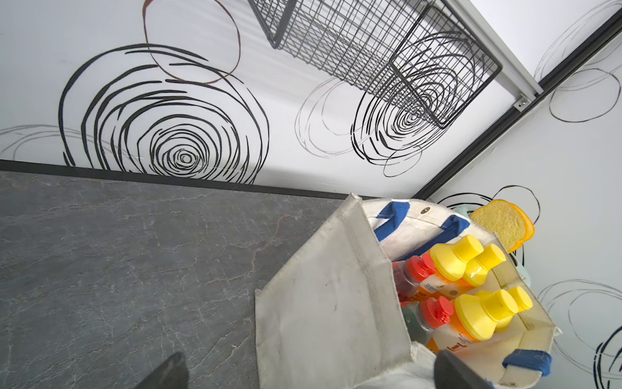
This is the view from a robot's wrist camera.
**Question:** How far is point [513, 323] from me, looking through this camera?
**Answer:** Roughly 0.350 meters.

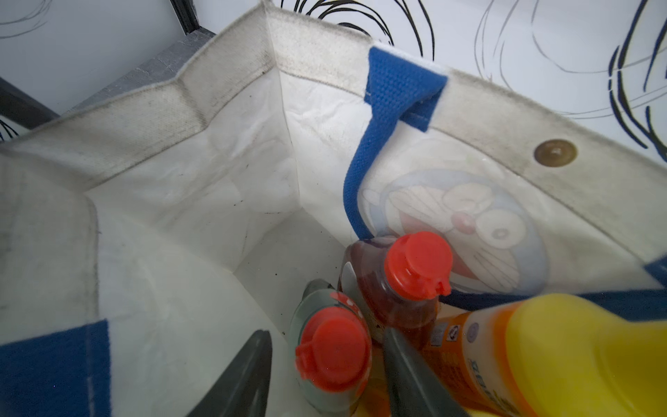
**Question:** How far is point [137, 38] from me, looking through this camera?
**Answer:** Roughly 0.509 meters.

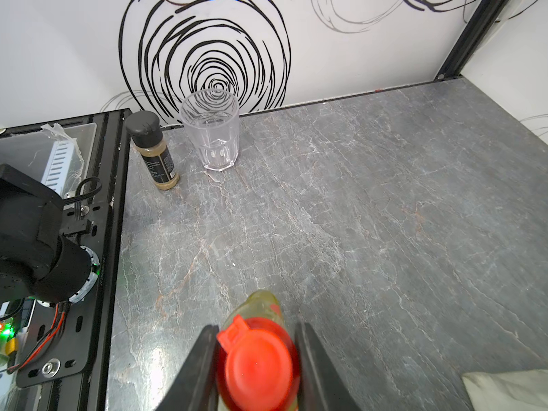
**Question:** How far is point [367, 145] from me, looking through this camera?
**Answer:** Roughly 0.415 meters.

